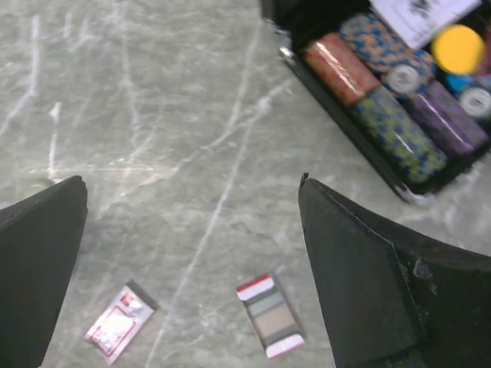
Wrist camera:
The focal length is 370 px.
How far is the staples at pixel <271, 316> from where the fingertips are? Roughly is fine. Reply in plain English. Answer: The distance from the fingertips to the staples at pixel <271, 316> is 273 mm.
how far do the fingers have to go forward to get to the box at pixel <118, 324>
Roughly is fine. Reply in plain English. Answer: The box at pixel <118, 324> lies ahead of the gripper tips, along the gripper axis, by 11 mm.
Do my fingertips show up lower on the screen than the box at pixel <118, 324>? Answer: No.
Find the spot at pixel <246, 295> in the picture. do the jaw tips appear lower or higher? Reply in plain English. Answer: The jaw tips are higher in the picture.
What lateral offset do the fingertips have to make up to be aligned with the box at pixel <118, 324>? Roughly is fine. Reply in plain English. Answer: For the fingers to line up with the box at pixel <118, 324>, the hand should shift 80 mm left.
